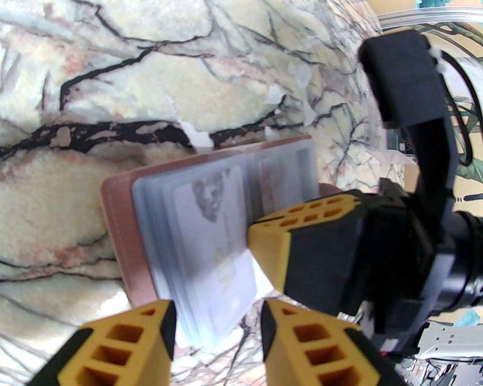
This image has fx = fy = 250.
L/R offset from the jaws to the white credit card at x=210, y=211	Right 0.1 inches.
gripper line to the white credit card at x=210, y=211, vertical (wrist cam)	Up 0.6 inches.
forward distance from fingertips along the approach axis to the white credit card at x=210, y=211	1.7 inches.
